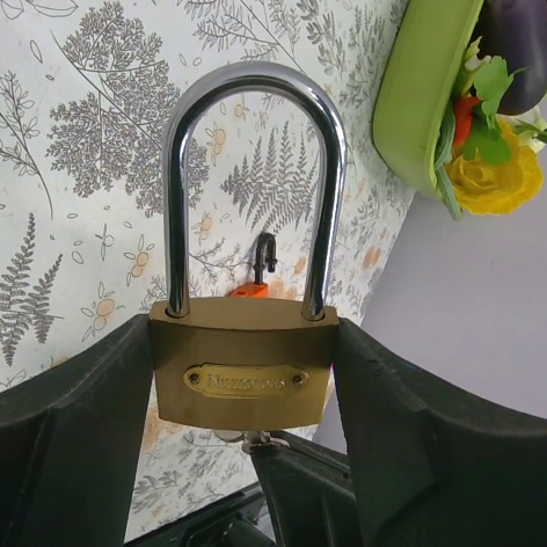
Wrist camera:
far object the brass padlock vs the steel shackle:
the brass padlock
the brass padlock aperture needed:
4.7cm
